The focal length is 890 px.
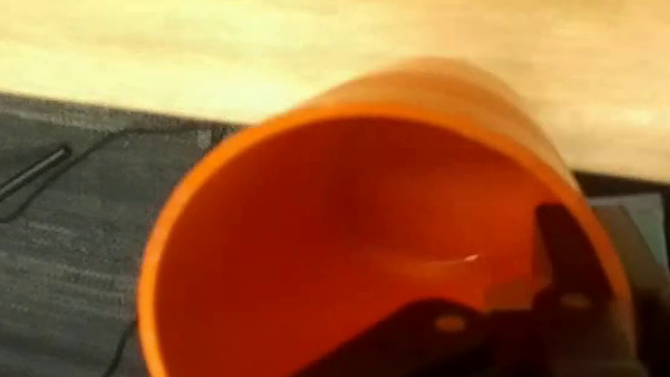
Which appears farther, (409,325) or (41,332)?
(41,332)

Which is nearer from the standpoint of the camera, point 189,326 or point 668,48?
point 189,326

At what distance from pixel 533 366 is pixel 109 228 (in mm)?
1232

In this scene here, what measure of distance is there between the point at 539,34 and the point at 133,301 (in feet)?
3.928

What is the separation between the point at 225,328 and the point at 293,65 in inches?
4.07

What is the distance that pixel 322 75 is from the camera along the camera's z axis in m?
0.255

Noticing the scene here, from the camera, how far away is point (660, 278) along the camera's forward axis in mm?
135

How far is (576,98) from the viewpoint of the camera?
0.231 meters

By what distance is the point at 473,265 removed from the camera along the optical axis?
0.219 metres

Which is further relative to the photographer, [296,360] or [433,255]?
[433,255]

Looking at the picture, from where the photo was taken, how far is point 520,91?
0.235 m

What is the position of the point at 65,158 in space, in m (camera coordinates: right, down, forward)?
(-0.368, -0.042, 1.266)

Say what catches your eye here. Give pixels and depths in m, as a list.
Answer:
- orange cup (368, 230): 0.220 m

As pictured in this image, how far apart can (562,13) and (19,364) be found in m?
1.435

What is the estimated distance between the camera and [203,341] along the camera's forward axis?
167 mm

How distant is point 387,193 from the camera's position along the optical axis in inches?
8.49

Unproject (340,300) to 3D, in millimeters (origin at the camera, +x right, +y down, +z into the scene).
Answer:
(2, 26, 206)

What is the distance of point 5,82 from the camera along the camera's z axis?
0.296m
